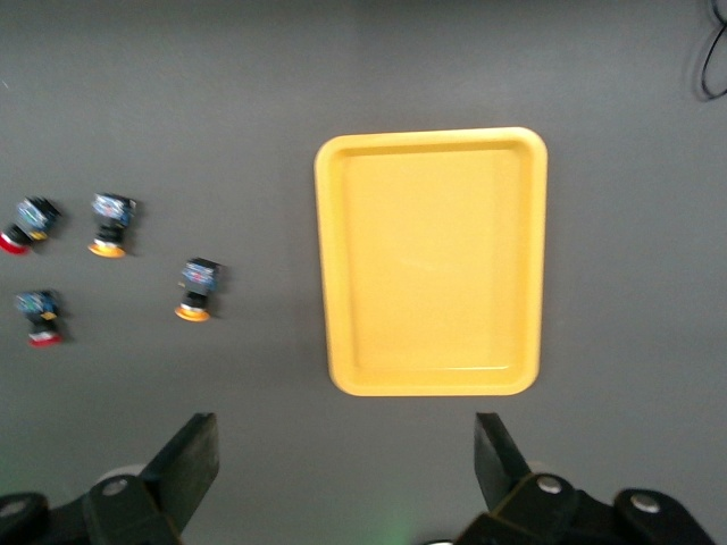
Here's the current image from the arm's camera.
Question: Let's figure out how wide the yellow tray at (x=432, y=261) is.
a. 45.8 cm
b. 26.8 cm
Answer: b

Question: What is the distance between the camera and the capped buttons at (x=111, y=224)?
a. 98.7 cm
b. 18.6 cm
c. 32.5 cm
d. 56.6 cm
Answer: d

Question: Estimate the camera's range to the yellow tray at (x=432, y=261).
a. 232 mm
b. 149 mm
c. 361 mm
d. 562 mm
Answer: d

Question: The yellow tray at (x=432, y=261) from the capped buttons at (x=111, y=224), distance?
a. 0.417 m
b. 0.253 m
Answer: a

